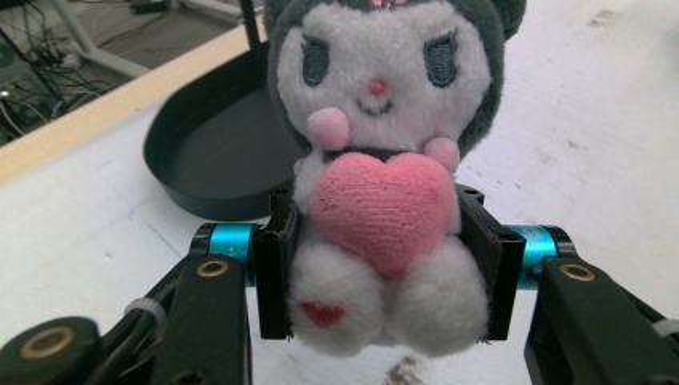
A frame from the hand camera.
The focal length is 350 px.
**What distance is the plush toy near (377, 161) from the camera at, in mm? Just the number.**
76

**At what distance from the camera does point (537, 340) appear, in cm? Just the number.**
7.2

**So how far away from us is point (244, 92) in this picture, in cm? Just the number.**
34.7

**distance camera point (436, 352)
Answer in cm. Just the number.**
7.5

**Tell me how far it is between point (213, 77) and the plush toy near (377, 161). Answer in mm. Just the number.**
298

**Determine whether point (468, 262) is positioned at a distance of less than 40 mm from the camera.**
nope

